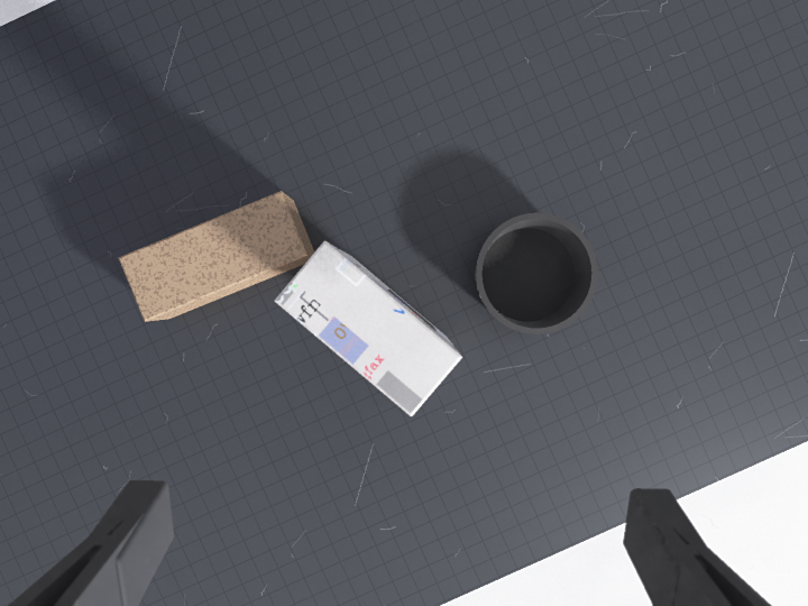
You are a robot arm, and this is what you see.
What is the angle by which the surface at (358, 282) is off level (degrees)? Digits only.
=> 1
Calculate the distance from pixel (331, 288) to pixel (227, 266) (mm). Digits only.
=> 83
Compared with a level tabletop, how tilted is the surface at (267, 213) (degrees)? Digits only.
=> 0
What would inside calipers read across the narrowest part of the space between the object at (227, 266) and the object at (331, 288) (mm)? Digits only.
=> 12
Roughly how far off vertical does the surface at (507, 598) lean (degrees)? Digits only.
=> 90
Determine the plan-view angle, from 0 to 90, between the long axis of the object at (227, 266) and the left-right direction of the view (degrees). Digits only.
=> 22
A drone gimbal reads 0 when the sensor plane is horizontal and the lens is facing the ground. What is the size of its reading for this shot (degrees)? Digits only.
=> 1
